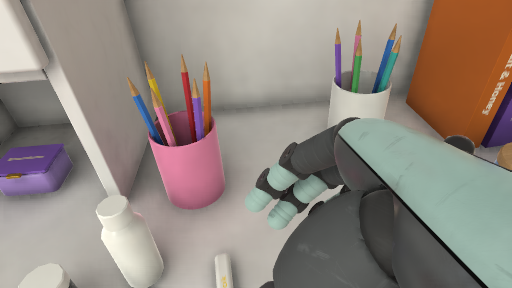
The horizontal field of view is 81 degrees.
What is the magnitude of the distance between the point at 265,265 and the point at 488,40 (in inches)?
13.57

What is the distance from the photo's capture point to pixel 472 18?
0.35m

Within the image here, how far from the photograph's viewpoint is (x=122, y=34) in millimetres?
395

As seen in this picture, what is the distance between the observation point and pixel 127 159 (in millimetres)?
375

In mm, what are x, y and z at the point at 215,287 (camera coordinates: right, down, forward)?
(-37, 130, 274)

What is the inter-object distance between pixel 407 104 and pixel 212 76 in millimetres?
327

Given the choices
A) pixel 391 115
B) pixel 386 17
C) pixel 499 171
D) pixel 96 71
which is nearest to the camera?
pixel 499 171

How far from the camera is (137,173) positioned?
0.40 meters

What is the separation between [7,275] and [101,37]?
0.26m

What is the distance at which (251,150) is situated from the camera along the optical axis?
0.43 metres

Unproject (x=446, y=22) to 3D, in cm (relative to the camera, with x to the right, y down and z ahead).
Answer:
(25.0, -16.0, 39.6)

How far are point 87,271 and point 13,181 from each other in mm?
167

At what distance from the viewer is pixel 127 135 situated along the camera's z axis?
0.38m

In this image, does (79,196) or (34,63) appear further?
(79,196)

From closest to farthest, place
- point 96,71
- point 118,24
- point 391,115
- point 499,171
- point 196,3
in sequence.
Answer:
point 499,171 → point 96,71 → point 118,24 → point 196,3 → point 391,115

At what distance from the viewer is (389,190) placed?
0.242 ft

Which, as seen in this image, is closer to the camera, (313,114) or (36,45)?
(36,45)

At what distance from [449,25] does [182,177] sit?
1.267 ft

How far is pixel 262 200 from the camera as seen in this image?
0.18 m

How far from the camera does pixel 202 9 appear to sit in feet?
1.39

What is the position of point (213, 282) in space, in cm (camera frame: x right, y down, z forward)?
(-3.9, 12.8, 27.8)

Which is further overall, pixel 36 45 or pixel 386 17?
pixel 386 17

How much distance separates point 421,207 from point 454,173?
0.035 feet
